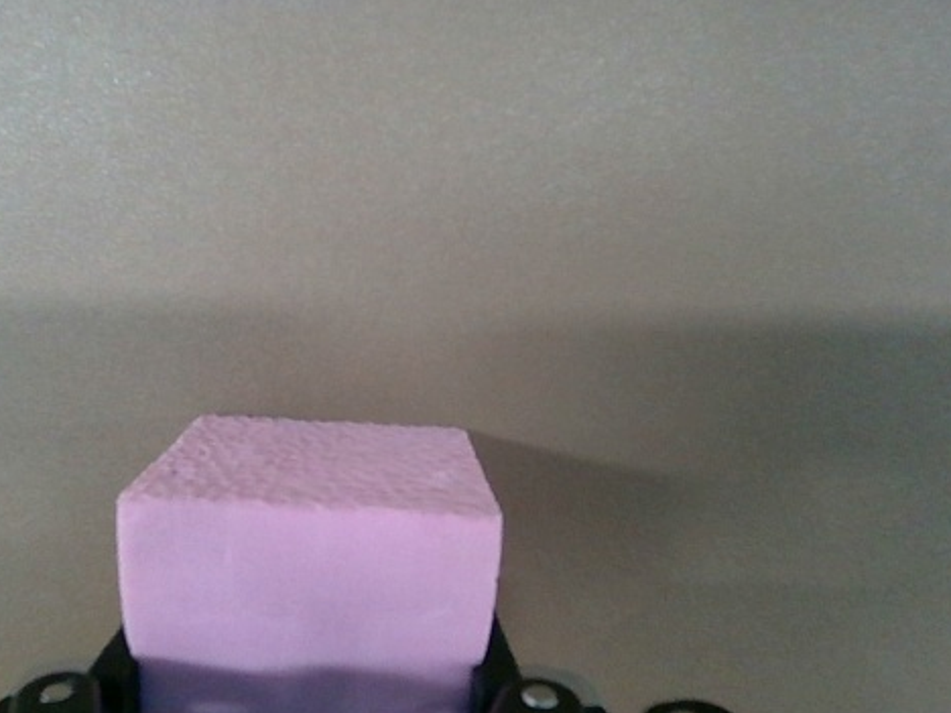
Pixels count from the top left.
Please work out how wide the pink block at <287, 545> is. [cm] Roughly is fine.

6 cm

